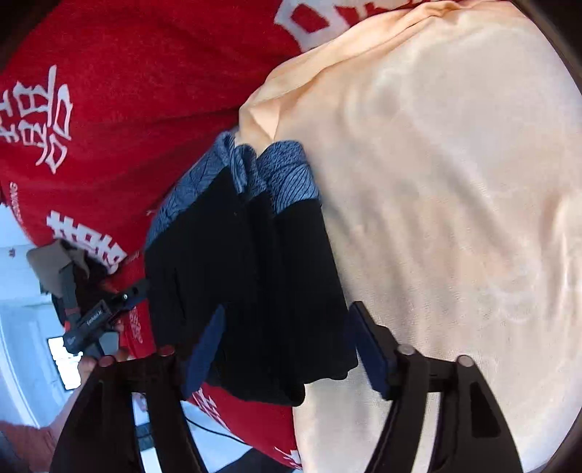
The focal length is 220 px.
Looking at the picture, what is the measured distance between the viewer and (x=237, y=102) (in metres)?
0.20

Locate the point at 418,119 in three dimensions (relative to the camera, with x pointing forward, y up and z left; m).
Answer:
(0.119, 0.091, -0.095)

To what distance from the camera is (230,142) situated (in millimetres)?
154

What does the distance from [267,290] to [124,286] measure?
36.10 inches

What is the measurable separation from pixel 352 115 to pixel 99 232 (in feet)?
2.22

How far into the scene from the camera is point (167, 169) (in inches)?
11.69

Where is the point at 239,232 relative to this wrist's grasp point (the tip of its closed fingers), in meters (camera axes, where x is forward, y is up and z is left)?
(0.012, 0.046, 0.030)

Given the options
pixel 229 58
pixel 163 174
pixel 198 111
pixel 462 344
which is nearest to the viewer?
pixel 462 344

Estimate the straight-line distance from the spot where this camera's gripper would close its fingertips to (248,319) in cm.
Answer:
2.6

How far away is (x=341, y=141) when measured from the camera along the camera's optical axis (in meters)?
0.16

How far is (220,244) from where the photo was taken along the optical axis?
0.15m

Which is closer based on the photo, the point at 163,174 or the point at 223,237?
the point at 223,237

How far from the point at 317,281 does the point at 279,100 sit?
0.587 ft

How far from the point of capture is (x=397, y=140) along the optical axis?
0.13m

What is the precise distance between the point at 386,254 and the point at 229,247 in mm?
105

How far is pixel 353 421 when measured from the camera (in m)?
0.14

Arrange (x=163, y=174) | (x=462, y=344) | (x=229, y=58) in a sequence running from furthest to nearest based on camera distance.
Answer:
1. (x=163, y=174)
2. (x=229, y=58)
3. (x=462, y=344)

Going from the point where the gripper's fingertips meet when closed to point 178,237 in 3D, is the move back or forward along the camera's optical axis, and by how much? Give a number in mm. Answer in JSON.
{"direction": "forward", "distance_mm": 70}

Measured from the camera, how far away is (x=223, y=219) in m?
0.15

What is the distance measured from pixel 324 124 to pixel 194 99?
0.14 meters

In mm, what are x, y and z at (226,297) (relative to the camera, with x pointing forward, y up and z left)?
(149, -34, 41)

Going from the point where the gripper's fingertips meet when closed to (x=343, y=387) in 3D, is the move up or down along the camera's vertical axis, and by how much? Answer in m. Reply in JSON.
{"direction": "down", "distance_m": 0.075}

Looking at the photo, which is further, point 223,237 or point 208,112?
point 208,112

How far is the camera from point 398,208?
0.13 meters

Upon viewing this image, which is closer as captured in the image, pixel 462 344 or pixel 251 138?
pixel 462 344

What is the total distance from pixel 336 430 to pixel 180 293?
0.20 meters

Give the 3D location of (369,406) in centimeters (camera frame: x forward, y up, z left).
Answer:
(13.4, -12.4, -6.6)
